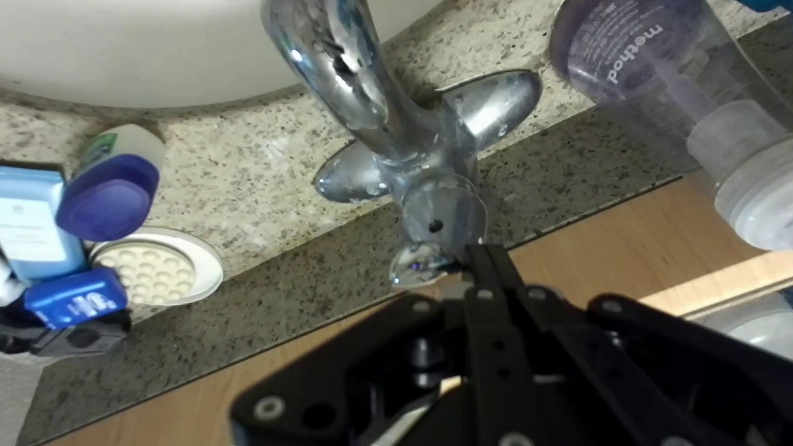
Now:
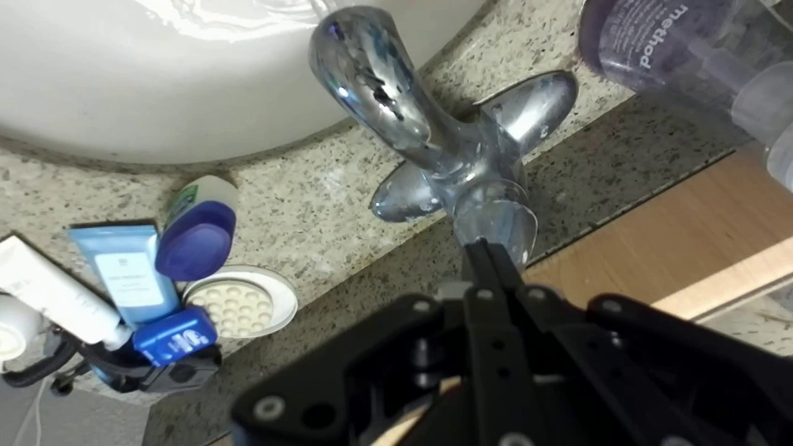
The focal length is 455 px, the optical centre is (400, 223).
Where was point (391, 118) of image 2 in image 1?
[348, 93]
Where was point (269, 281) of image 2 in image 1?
[193, 248]
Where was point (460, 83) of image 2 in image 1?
[424, 66]
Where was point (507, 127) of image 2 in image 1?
[466, 120]
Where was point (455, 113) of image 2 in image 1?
[415, 97]
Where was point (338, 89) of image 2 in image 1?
[291, 51]
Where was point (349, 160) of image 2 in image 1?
[295, 130]
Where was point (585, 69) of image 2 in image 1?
[551, 73]
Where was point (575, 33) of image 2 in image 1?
[547, 34]
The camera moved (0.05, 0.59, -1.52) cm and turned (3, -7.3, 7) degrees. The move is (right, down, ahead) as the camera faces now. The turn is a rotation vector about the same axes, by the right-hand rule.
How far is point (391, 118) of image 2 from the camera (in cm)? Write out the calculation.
Match in image 1: (348, 93)
Lens distortion: small
With the camera's turn undone = (348, 93) rotated by (-3, 7.3, -7) degrees = (393, 123)
Disparity in y = 123 − 118 = 5 px, too small to triangulate
Depth by eye ≈ 20.0 cm
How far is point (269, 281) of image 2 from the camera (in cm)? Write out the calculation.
Match in image 1: (193, 248)
Lens distortion: small
With the camera's turn undone = (193, 248) rotated by (-3, 7.3, -7) degrees = (264, 291)
Disparity in y = 291 − 281 = 10 px
Pixels from centre = 291 − 223 = 68 px
Depth = (focal length × move down − pixels from centre × move ahead) ÷ disparity = (455 × 0.59 − 68 × (-1.52)) ÷ 10 = (268.45 − (-103.36)) ÷ 10 = 371.81 ÷ 10 = 37.2 cm
